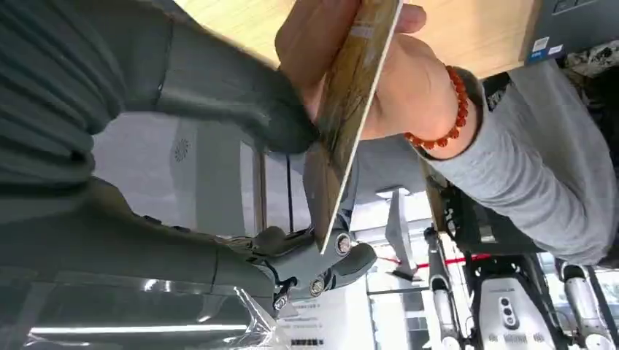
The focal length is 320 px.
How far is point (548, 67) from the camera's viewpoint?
510 mm

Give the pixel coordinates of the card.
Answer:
[349,109]

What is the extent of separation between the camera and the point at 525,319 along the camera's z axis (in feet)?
4.534

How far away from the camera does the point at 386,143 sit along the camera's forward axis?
2495 millimetres
